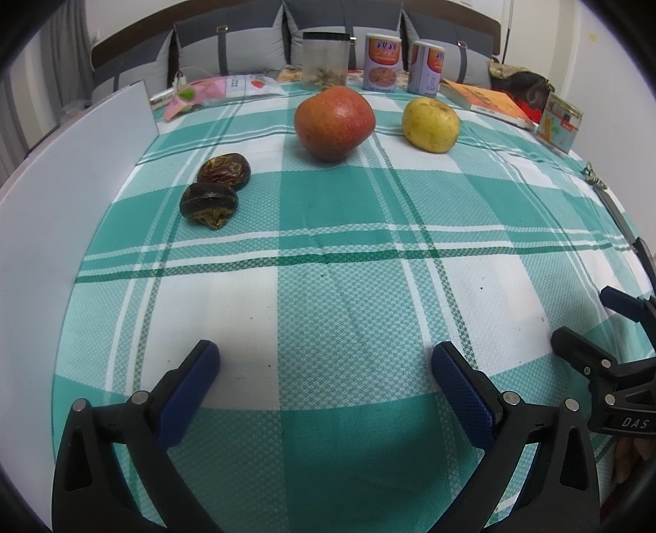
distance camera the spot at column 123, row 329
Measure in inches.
Depth: 4.4 in.

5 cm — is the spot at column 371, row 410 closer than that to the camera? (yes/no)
no

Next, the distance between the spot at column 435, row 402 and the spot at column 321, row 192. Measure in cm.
About 15.2 cm, straight-line.

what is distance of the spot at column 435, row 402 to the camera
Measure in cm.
It's roughly 9.5 cm from the lens.

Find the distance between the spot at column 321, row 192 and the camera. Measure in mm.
The depth is 178 mm.

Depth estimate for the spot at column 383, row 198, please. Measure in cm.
I'd say 17.5 cm.

